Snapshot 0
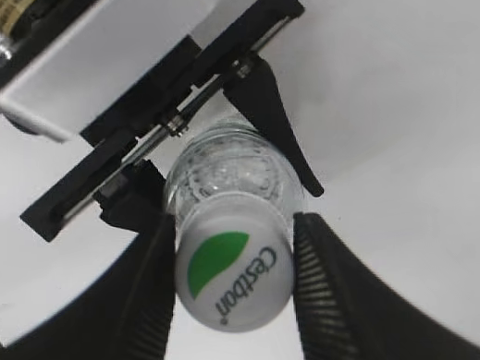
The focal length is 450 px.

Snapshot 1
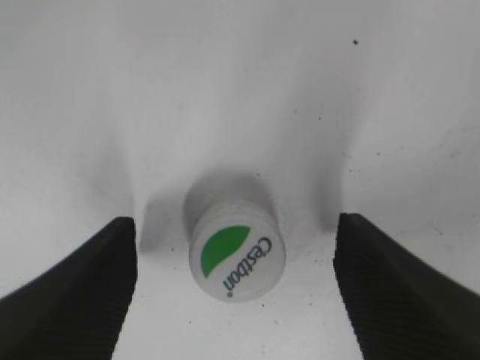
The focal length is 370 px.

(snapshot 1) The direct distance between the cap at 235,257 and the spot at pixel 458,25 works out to 9.5 centimetres.
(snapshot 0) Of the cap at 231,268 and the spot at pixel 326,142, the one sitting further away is the spot at pixel 326,142.
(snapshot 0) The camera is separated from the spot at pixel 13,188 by 30.0 centimetres.
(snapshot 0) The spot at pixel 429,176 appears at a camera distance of 28.2 centimetres.
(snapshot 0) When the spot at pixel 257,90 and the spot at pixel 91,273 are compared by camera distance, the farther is the spot at pixel 91,273.
